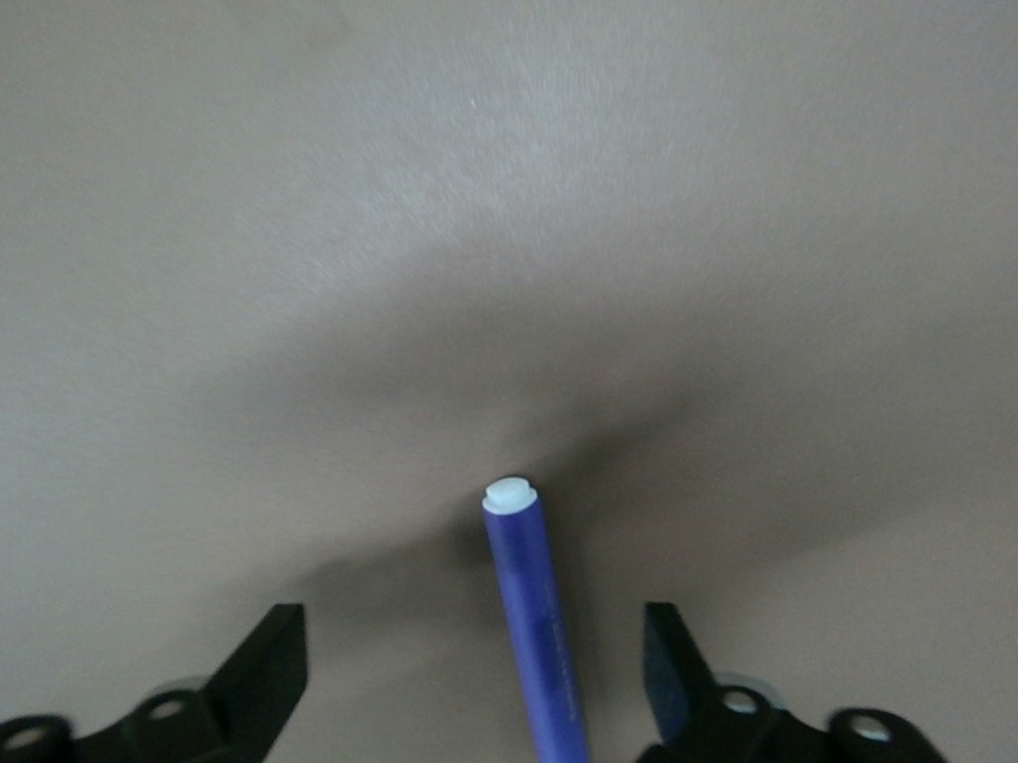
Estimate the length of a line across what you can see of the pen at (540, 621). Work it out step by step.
Physical span ≈ 1.5 cm
Edge pixels: (509, 627), (562, 617)
Span in pixels = √((562 − 509)² + (627 − 617)²) = 54 px
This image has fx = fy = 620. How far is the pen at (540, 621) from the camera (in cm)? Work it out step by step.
Depth = focal length × physical span ÷ span in pixels = 620 × 1.5 ÷ 54 = 17.2 cm
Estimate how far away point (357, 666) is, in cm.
18.2
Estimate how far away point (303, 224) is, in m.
0.157
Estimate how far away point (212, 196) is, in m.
0.155
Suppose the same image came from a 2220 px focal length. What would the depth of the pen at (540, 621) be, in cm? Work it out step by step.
Depth = focal length × physical span ÷ span in pixels = 2220 × 1.5 ÷ 54 = 61.7 cm
